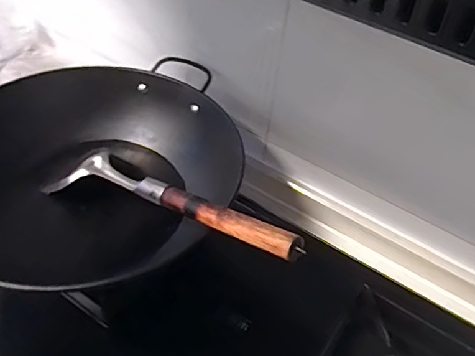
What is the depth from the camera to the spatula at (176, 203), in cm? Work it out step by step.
Opposite edges: (47, 184), (303, 255)
Physical size parallel to the image plane ≈ 29.4 cm
Size in the image = √((303 - 47)² + (255 - 184)²) = 266 px
Focal length ≈ 470 px
Depth = focal length · physical size / size in the image = 470 · 29.4 / 266 = 51.9 cm
